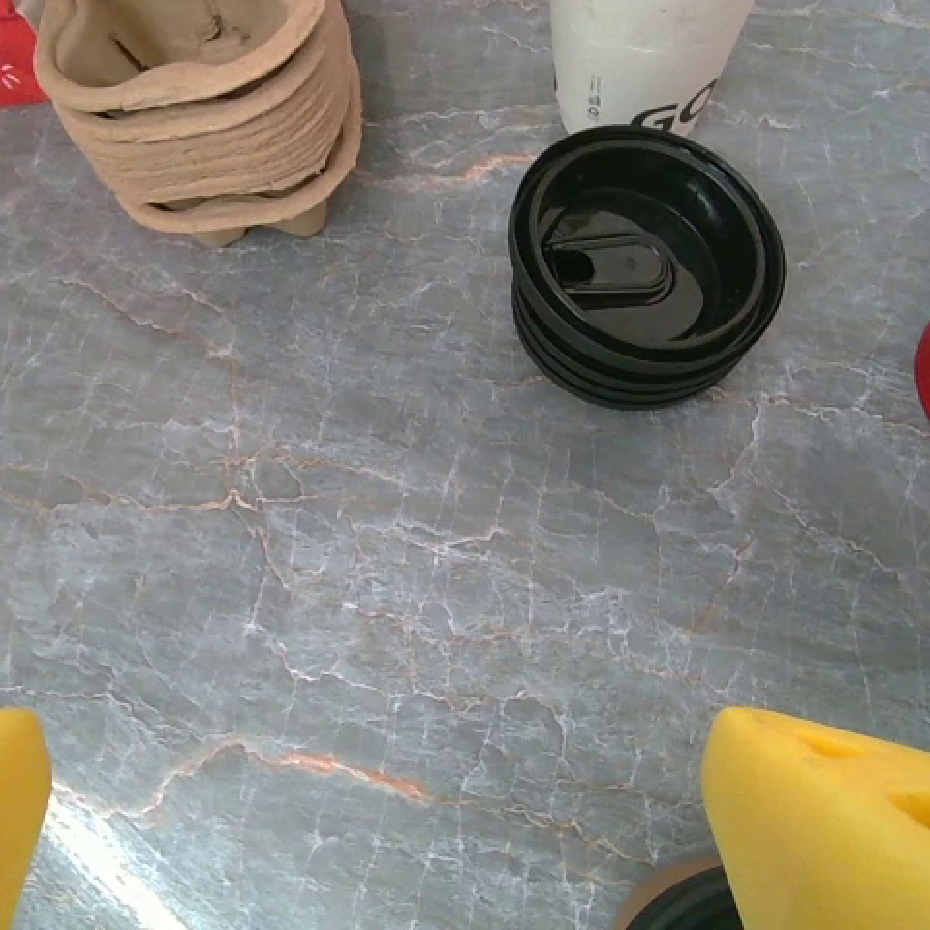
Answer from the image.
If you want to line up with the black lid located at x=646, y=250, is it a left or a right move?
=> Right.
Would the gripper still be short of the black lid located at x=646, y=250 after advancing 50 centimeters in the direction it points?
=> No.
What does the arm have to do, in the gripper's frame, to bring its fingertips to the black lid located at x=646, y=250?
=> Right: 9.4 centimeters / up: 2.3 centimeters / forward: 19.7 centimeters.
